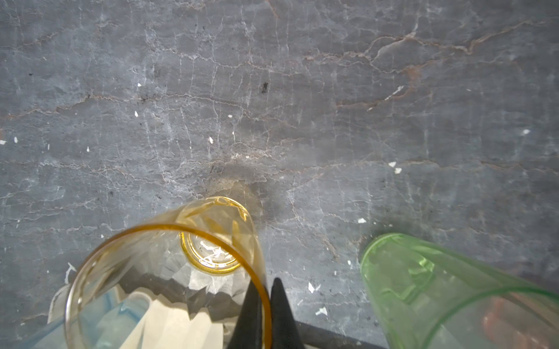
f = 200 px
[request] How far into the scene is the point at (254, 129), counting from the camera? Answer in a sentence.
[reply] The point at (254, 129) is at a depth of 0.175 meters.
[request] what is distance of the point at (69, 41) to the camera
Answer in a sentence.
[reply] Along the camera's viewing axis, the point at (69, 41) is 0.177 meters out.
[request] Can you tell how far the point at (313, 107) is from the camera? Answer in a sentence.
[reply] The point at (313, 107) lies at roughly 0.171 meters from the camera.
[request] How much distance separates the camera from the point at (212, 168)? Answer in a sentence.
[reply] As far as I can tell, the point at (212, 168) is 0.180 meters from the camera.
[request] Depth to the point at (341, 217), please. Answer in a sentence.
[reply] The camera's distance to the point at (341, 217) comes out to 0.178 meters.
[request] Give me the depth of the point at (65, 78). Answer in a sentence.
[reply] As far as I can tell, the point at (65, 78) is 0.180 meters from the camera.
[request] Camera-to-point at (450, 176) range? Answer in a sentence.
[reply] The distance from the camera to the point at (450, 176) is 0.170 meters.
[request] Calculate the distance from the point at (254, 129) to the point at (212, 168). Answer in a sentence.
[reply] The straight-line distance between the point at (254, 129) and the point at (212, 168) is 0.051 meters.
